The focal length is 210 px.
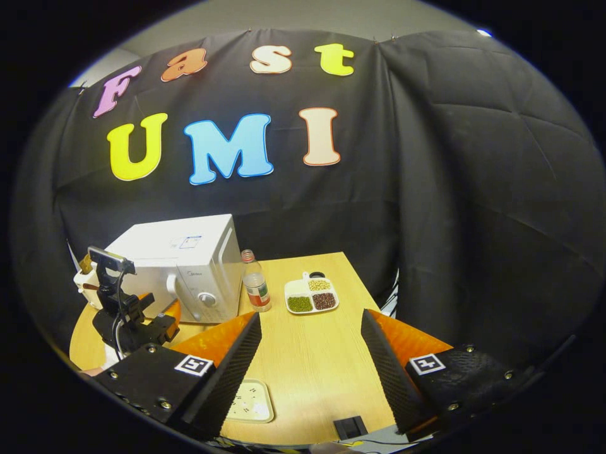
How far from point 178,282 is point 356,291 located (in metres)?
0.51

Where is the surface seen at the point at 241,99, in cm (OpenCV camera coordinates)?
(-26.1, -60.2, 65.5)

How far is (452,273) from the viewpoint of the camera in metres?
0.57

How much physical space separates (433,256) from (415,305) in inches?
10.39

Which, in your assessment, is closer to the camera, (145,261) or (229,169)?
(145,261)

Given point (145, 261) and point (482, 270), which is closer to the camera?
point (145, 261)

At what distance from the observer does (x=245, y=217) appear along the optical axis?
82.3 cm

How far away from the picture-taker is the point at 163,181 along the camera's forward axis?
68.8cm

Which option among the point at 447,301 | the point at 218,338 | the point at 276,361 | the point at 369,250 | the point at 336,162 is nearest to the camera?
the point at 218,338

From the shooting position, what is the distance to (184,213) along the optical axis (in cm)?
75.8

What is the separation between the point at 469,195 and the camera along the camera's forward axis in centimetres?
47.7

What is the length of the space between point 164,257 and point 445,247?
2.811ft

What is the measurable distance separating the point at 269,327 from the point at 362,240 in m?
0.66

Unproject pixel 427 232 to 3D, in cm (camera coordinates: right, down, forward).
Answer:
(47.0, 2.4, 66.1)

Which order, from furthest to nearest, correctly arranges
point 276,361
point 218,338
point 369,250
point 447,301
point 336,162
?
1. point 369,250
2. point 336,162
3. point 447,301
4. point 276,361
5. point 218,338

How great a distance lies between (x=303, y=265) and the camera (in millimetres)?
752

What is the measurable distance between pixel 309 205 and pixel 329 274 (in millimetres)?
347

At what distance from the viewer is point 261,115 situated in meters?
0.70

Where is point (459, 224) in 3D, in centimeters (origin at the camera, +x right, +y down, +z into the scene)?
(52.8, -1.2, 53.4)

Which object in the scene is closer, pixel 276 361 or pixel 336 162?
pixel 276 361

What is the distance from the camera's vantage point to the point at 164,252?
1.312 feet

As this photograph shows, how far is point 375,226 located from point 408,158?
1.343 feet

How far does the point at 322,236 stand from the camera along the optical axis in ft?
3.00
